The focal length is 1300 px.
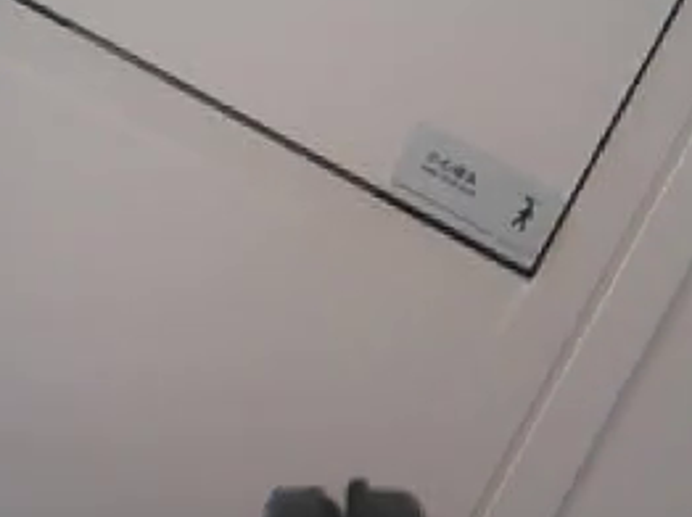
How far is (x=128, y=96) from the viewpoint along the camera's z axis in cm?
113.4

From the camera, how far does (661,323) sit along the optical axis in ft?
3.83

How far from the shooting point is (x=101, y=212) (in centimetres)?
113.0

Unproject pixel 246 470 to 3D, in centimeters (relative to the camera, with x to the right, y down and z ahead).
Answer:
(-8.7, 18.7, 114.6)

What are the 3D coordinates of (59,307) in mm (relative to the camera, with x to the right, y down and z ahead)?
(-249, 42, 1126)

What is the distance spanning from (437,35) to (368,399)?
1.080ft

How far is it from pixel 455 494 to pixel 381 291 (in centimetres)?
19.3

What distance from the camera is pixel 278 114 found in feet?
3.76

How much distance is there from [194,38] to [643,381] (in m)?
0.50

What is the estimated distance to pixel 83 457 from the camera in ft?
3.72

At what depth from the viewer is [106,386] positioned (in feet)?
3.71

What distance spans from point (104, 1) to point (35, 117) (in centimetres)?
11.9

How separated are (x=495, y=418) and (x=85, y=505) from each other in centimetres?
36.8

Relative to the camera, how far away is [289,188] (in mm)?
1147

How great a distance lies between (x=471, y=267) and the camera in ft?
3.81

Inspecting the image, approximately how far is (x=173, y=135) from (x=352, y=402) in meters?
0.28

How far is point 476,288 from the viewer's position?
116.2 centimetres

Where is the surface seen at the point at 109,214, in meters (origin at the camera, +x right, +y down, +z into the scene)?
(-0.207, -0.038, 1.131)
